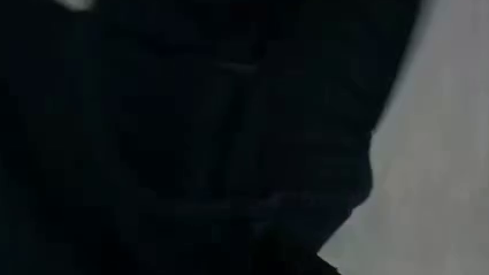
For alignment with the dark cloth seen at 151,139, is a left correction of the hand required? yep
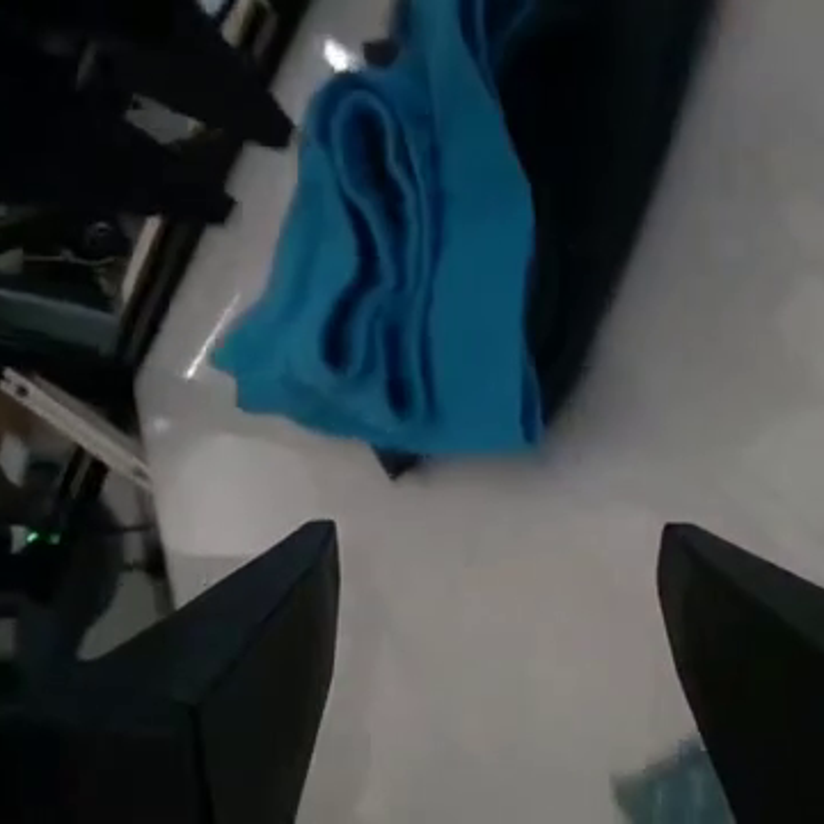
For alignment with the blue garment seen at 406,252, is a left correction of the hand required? yep
